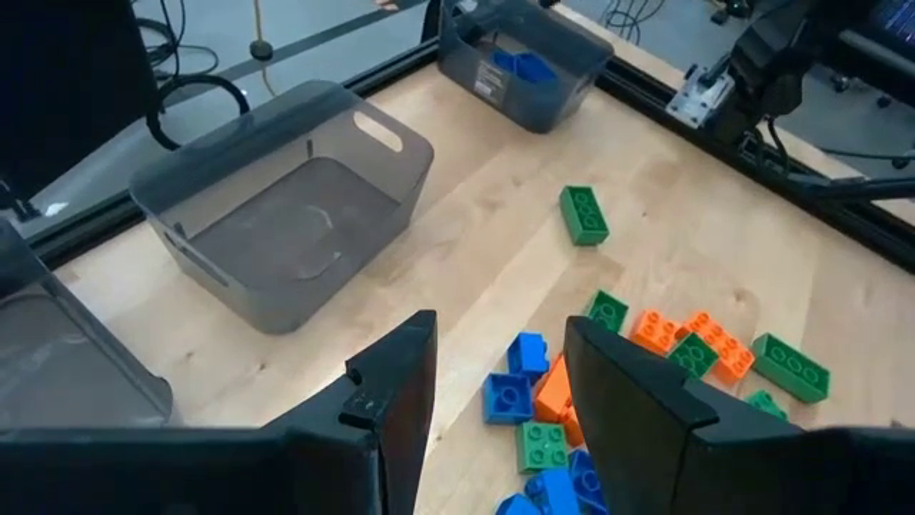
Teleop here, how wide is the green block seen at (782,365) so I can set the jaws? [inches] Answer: 1.4 inches, roughly.
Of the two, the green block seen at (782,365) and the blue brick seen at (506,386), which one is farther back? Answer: Farther: the green block
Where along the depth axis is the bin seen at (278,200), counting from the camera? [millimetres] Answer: Its depth is about 425 millimetres.
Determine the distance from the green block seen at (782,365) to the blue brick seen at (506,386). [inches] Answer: Estimated: 10.7 inches.
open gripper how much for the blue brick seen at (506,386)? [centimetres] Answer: Just about 3.6 centimetres.
